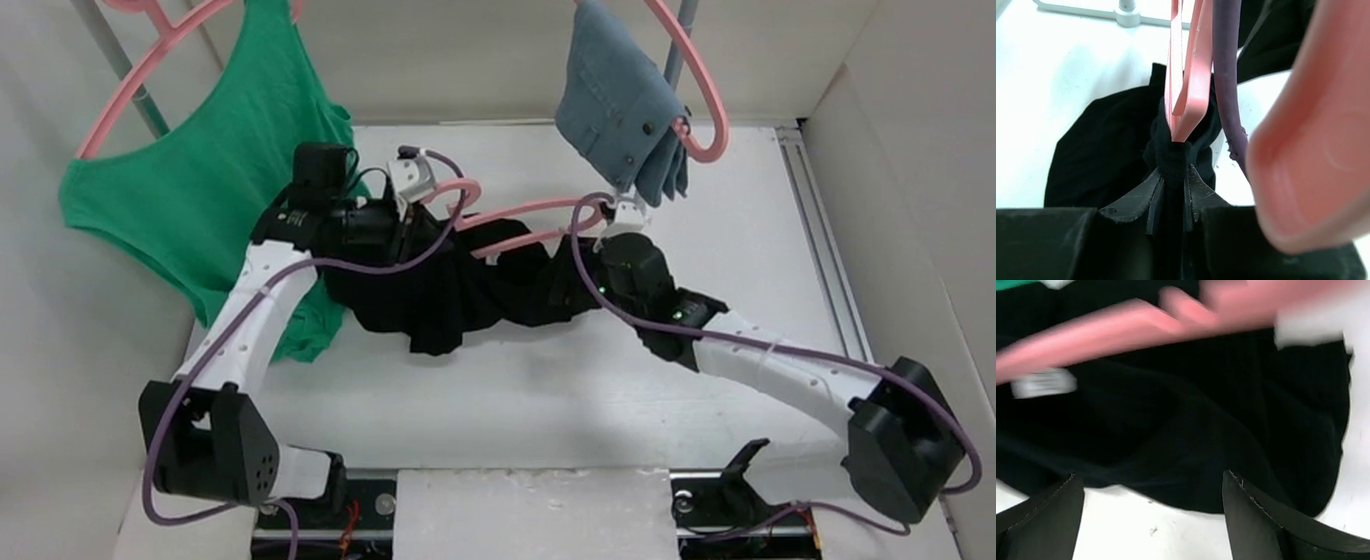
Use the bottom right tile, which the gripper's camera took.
Between pixel (1062, 287) and pixel (1301, 503), the object deeper in the scene is pixel (1062, 287).
The actual distance between pixel (1327, 482) and pixel (1294, 387) is close to 7 centimeters.
Pixel (1327, 482) appears at a camera distance of 22 centimeters.
The depth of pixel (1010, 521) is 9 centimeters.
From the viewpoint of this photo, pixel (1294, 387) is 23 centimeters away.
From where the picture was taken, pixel (1304, 489) is about 22 centimeters away.
Pixel (1299, 467) appears at a camera distance of 22 centimeters.
